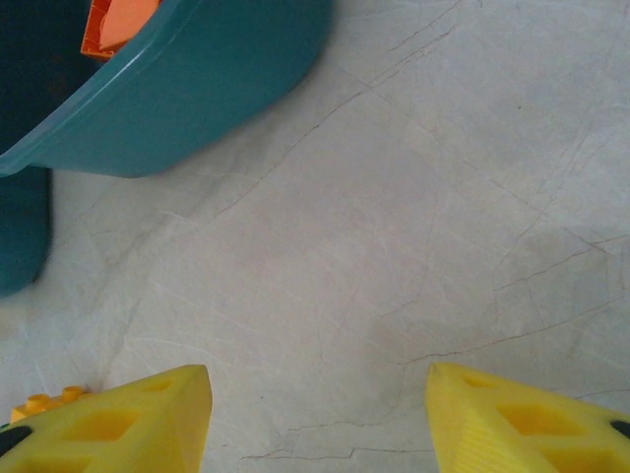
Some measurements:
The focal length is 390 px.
Where along the depth axis is the spot at pixel (564, 48), counting from the camera?
=> 0.103 m
Estimate depth: the spot at pixel (597, 165).
=> 0.097 m
Between the spot at pixel (378, 157) and the spot at pixel (141, 42), which is at greater depth?
=> The spot at pixel (378, 157)
Find the real distance, not the image one, between the spot at pixel (356, 173) and the spot at pixel (578, 294).
=> 0.073 m
